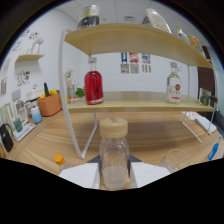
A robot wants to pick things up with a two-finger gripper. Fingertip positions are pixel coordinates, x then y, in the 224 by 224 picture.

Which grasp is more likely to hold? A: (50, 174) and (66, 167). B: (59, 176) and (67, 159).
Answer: B

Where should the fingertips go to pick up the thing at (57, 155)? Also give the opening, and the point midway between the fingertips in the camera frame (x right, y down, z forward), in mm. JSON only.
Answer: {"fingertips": [[56, 172], [72, 162]], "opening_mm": 42, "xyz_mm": [-90, 105, 123]}

